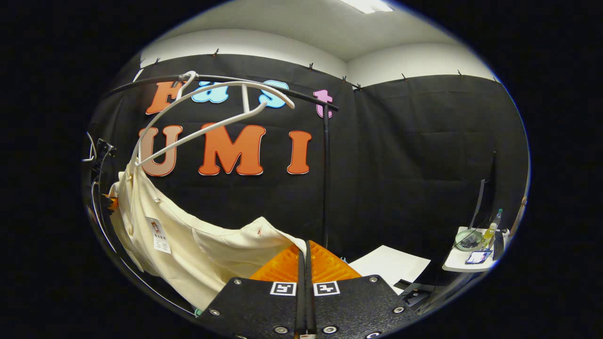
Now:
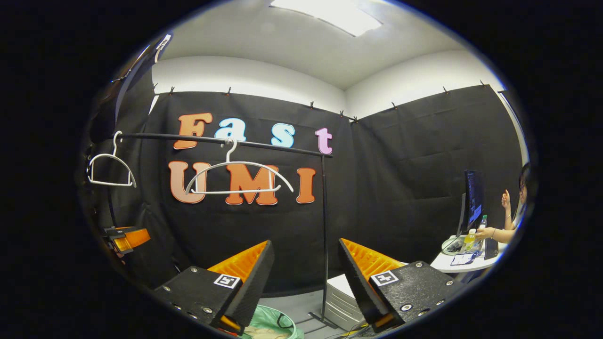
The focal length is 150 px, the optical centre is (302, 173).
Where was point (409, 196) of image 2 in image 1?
[418, 175]
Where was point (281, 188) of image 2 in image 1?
[269, 154]
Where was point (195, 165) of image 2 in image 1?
[165, 130]
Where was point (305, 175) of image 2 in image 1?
[299, 140]
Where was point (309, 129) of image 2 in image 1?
[306, 89]
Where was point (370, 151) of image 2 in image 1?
[374, 121]
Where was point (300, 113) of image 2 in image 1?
[297, 73]
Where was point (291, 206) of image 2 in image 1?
[280, 178]
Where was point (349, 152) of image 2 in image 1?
[351, 119]
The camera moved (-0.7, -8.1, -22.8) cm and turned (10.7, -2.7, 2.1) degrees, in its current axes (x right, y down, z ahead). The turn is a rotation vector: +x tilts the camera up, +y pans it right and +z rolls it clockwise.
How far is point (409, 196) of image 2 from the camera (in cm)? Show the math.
In image 1: (418, 175)
Lens distortion: too large to triangulate
Depth by eye ≈ 106.0 cm
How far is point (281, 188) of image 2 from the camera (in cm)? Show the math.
In image 1: (269, 154)
Lens distortion: small
Without the rotation = (269, 154) rotated by (-10.7, 2.7, -2.1) degrees = (276, 183)
Parallax in x = 276 − 281 = -5 px, too small to triangulate
Depth by eye ≈ 117.9 cm
